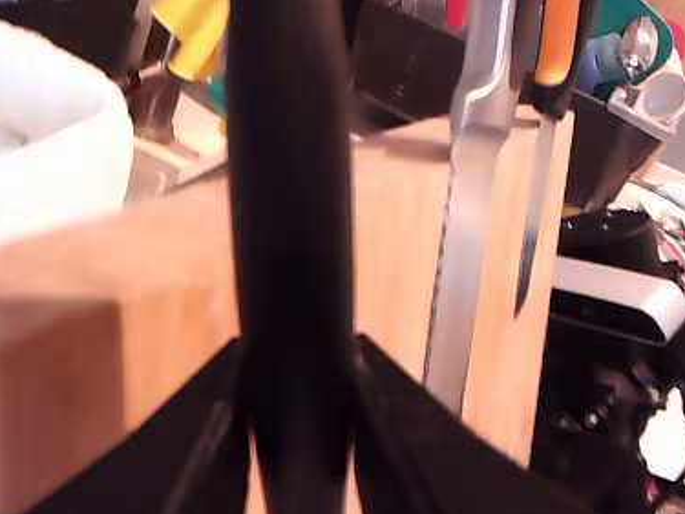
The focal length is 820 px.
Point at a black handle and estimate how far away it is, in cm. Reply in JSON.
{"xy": [287, 79], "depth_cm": 9.6}
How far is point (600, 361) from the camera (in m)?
0.43
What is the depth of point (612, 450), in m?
0.39
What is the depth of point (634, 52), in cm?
88.3
